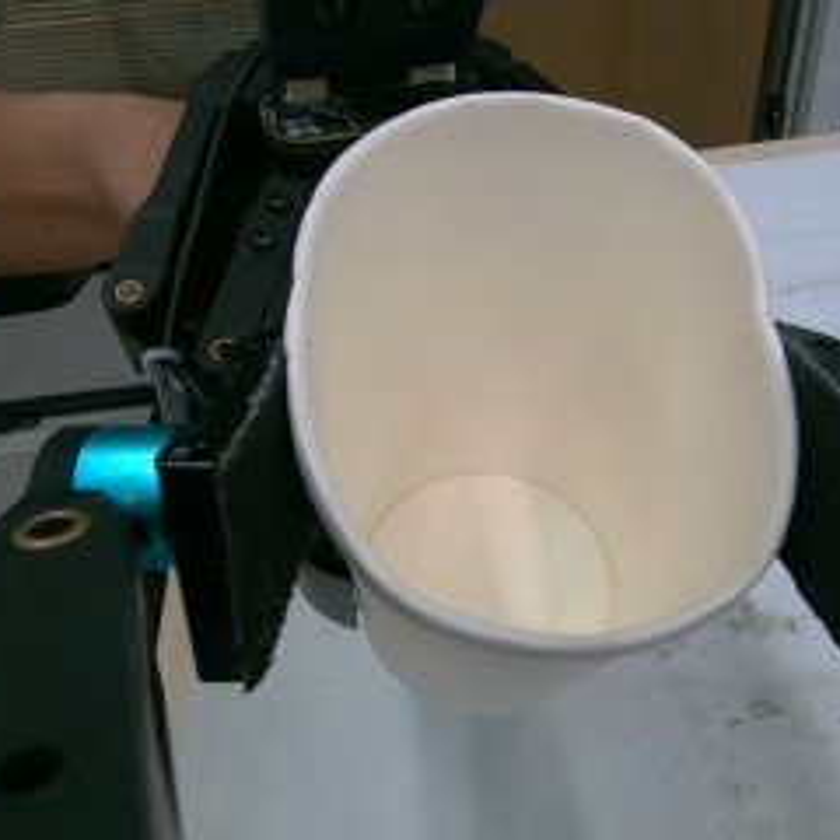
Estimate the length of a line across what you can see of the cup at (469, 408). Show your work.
Actual size ≈ 5.9 cm
Opposite edges: (297, 454), (771, 328)
Size in the image = √((771 − 297)² + (454 − 328)²) = 490 px
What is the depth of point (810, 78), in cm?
181.6
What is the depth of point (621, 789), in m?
0.19
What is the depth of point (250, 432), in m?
0.08
